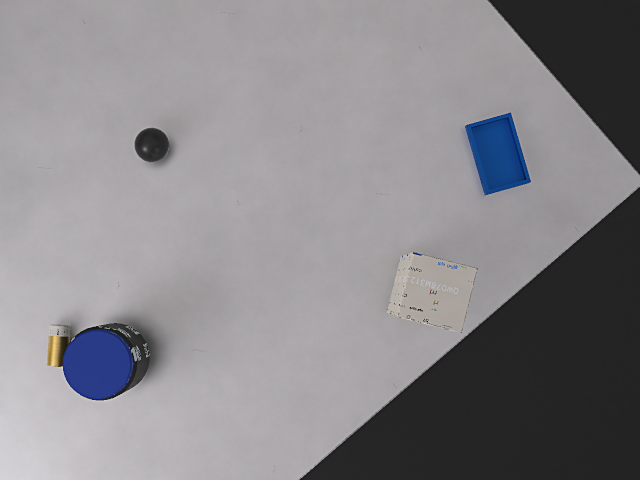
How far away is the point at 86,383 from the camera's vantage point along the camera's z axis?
1378mm

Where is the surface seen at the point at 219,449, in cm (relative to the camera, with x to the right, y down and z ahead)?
(-12.5, 26.0, 150.6)

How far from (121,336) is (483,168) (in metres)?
0.492

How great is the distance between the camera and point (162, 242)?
1515 millimetres

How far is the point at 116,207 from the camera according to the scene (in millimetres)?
1516

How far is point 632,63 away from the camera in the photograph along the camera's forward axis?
7.512 ft

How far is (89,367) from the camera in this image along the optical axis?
1.378 metres

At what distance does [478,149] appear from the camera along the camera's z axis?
1.517 metres

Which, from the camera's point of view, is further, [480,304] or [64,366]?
[480,304]

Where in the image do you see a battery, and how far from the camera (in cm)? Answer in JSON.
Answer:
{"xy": [57, 344], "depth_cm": 148.4}

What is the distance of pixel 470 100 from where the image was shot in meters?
1.523

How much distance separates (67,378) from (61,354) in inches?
4.44

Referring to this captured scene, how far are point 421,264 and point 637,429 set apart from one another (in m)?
1.118

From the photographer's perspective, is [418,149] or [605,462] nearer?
[418,149]

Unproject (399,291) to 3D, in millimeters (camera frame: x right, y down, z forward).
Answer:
(90, 59, 1380)

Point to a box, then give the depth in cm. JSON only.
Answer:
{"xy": [432, 291], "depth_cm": 131.0}

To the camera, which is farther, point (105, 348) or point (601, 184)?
point (601, 184)

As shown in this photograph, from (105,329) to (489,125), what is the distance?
0.535m

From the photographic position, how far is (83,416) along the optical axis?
150.7cm
